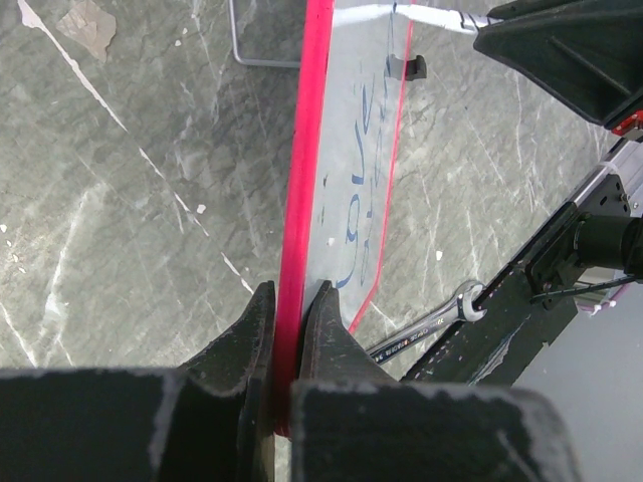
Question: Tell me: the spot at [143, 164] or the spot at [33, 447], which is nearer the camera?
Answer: The spot at [33, 447]

